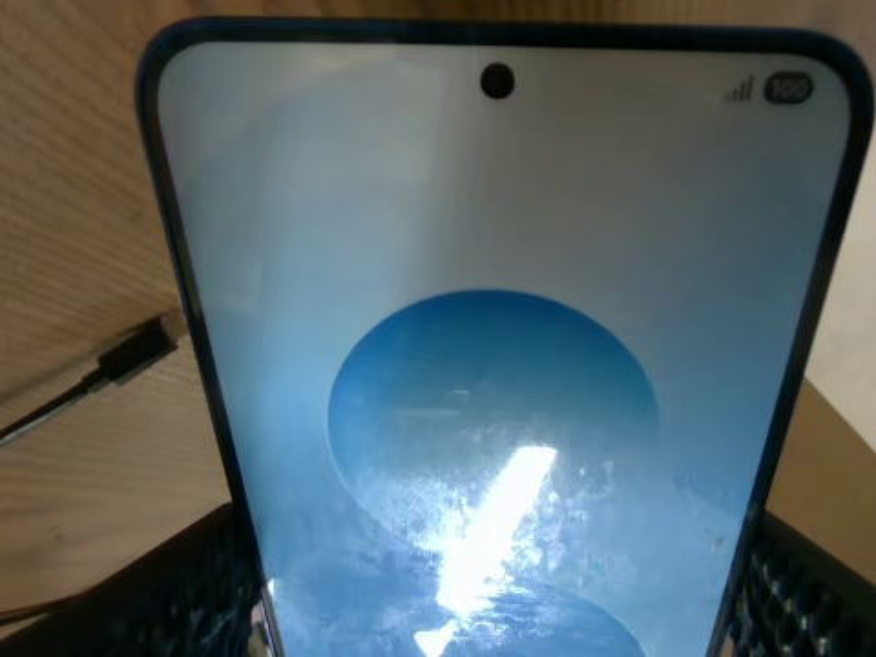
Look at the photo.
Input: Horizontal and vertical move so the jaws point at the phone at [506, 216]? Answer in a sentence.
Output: To aim the arm at the phone, jog it 0.00 meters to the right and 0.05 meters up.
